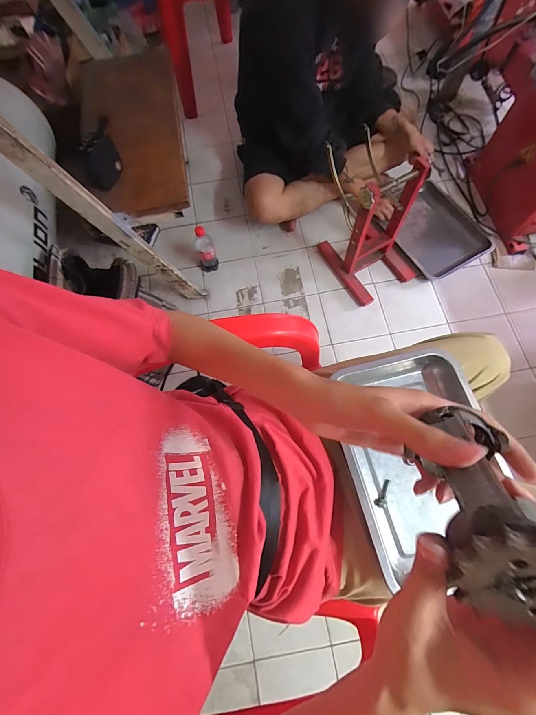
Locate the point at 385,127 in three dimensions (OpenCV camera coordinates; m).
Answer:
(0.447, -0.874, 1.232)

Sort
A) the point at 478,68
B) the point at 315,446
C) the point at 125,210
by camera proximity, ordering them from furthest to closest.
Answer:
the point at 478,68
the point at 125,210
the point at 315,446

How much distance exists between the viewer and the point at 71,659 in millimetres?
204

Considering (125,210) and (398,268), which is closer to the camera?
(125,210)

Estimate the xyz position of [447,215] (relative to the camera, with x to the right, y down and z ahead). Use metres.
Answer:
(0.817, -0.648, 1.474)

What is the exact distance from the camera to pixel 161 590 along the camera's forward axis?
0.291 metres

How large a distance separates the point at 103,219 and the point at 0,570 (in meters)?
0.834

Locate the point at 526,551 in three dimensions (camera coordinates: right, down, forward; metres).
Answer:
(0.100, 0.075, 0.126)

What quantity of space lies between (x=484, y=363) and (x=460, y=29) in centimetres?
171.6

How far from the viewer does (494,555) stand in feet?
0.425

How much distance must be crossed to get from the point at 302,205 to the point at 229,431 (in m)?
1.011

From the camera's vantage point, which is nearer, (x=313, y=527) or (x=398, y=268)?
(x=313, y=527)

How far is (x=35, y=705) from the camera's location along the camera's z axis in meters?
0.180

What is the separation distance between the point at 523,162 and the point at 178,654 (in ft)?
5.444

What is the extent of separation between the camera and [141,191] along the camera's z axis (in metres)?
0.867

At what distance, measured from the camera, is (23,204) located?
0.951 metres

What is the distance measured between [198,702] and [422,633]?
243 mm

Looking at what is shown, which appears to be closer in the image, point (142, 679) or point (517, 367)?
point (142, 679)

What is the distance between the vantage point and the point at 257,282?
4.160ft

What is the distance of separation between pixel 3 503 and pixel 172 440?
0.192 meters

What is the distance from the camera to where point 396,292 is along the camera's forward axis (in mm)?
1218

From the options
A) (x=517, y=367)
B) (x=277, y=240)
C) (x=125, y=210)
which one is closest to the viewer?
(x=125, y=210)

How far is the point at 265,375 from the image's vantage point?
291mm
